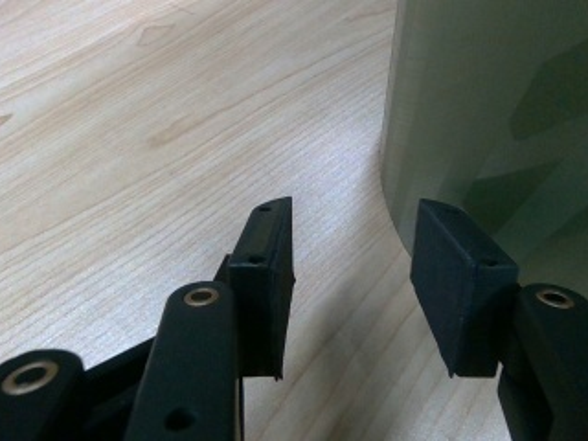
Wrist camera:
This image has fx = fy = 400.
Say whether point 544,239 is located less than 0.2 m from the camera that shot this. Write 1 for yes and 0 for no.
1
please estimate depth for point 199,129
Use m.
0.171 m
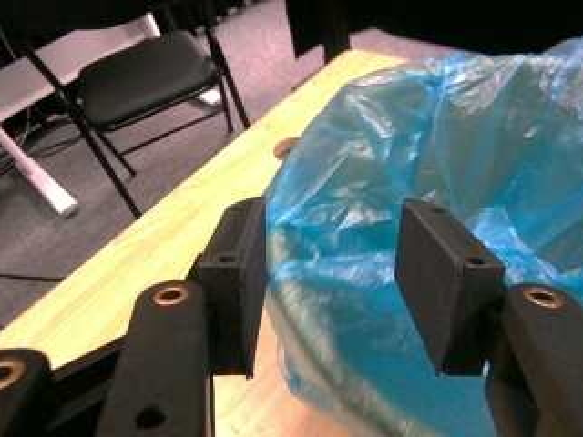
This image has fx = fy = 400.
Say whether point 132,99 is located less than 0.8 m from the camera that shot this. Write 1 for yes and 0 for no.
0
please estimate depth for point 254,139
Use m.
0.547 m
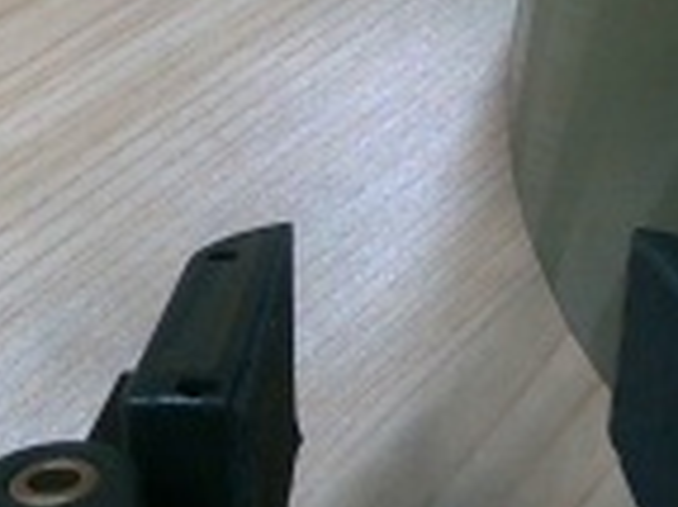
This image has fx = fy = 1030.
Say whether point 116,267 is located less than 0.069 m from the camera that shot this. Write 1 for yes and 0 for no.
0
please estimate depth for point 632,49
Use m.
0.112 m
